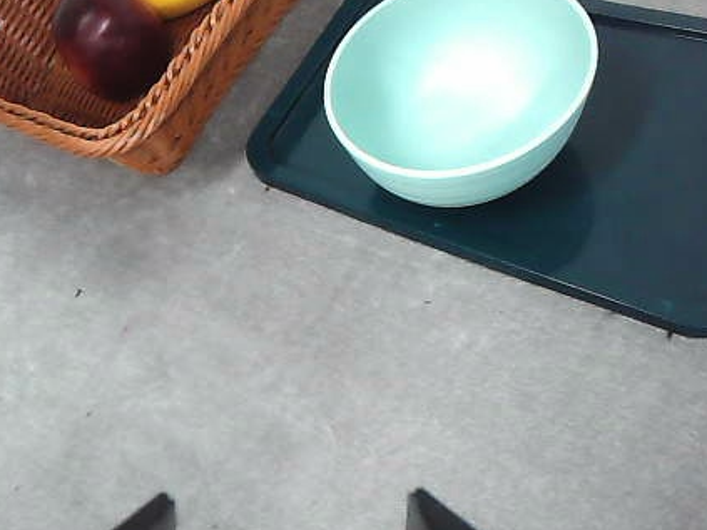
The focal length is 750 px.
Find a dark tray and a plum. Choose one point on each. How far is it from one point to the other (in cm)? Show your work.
Dark tray: at (662, 219), depth ≈ 33.7 cm
Plum: at (112, 40), depth ≈ 43.4 cm
Gap in the image plane ≈ 29.2 cm
Depth gap = 43.4 - 33.7 = 9.7 cm
Straight-line distance = √(gap in the image plane² + depth gap²) = √(29.2² + 9.7²) = 30.8 cm
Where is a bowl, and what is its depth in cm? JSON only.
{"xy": [458, 87], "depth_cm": 39.0}
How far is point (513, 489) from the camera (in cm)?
30.9
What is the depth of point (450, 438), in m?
0.326
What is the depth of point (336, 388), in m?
0.352
